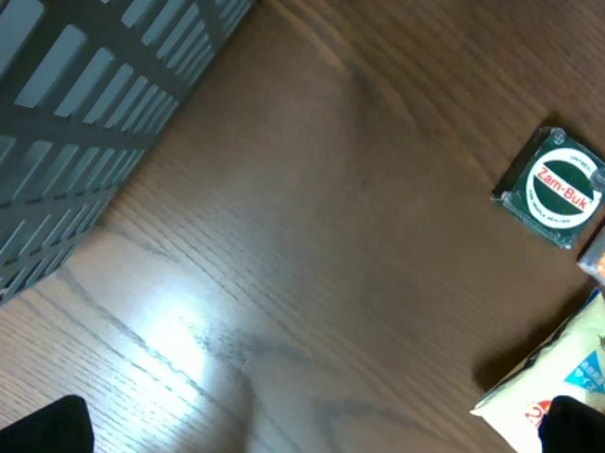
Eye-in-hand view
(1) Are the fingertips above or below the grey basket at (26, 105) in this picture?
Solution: Below.
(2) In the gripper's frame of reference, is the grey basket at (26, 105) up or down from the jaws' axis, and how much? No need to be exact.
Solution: Up by 0.05 m.
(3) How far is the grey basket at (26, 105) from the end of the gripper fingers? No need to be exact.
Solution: 0.12 m.
